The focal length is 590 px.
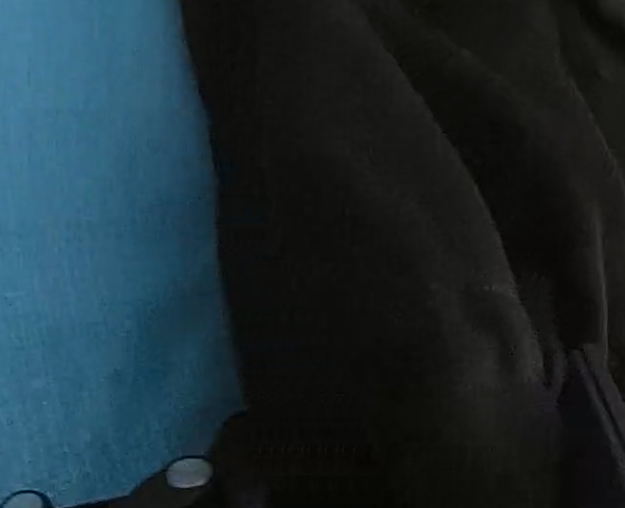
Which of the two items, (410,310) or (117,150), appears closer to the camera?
(410,310)

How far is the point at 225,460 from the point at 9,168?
0.07 metres

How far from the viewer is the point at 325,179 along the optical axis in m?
0.11

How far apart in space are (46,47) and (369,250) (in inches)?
3.47

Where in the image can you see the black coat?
(443, 95)

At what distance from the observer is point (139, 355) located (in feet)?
0.39

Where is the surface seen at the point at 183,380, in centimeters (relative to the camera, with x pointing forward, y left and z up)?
(12.1, 2.8, -2.6)

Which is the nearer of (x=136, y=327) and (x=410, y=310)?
(x=410, y=310)

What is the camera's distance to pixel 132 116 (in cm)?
13.0

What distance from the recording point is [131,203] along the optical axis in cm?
12.6

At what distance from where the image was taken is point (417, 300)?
0.325 ft

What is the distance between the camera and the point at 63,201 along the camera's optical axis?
0.384ft

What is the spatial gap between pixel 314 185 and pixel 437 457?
0.175 ft

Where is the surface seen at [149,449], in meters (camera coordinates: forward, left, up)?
(0.113, 0.034, -0.039)

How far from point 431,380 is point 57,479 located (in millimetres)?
74

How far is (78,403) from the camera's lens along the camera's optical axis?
0.11 metres

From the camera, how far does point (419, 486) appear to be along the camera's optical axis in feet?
0.30
